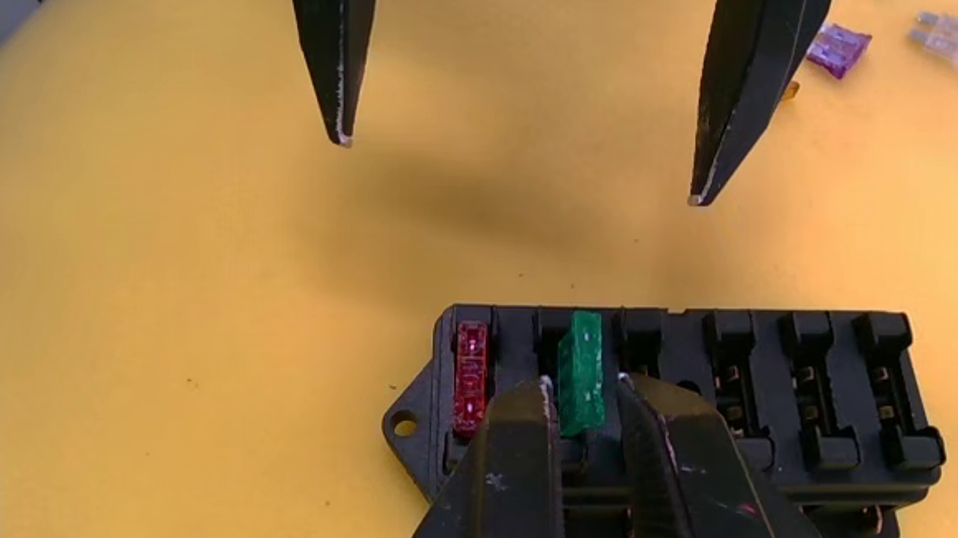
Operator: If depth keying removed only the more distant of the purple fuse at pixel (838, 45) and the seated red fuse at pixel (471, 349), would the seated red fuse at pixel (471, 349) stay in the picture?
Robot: Yes
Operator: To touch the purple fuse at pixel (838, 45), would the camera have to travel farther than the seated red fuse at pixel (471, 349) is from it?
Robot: Yes
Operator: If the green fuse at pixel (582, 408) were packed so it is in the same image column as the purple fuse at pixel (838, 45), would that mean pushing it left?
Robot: No
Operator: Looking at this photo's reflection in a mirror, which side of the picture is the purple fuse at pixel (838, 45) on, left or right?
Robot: Left
